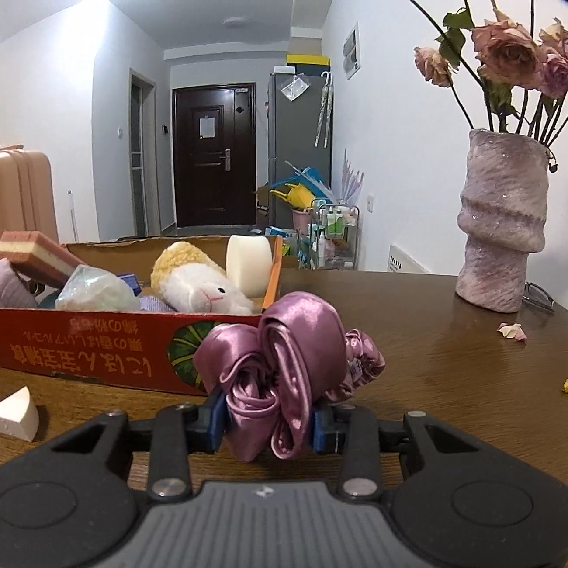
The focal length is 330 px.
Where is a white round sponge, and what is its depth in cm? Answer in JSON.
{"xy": [250, 264], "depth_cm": 27.8}
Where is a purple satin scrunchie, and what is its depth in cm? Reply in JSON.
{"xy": [283, 372], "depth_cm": 10.8}
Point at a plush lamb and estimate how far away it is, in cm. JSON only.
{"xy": [204, 284], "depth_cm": 24.9}
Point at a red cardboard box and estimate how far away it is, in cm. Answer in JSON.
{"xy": [91, 345], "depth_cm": 21.7}
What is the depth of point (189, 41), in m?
2.96
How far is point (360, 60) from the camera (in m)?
1.44
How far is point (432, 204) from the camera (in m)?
0.95
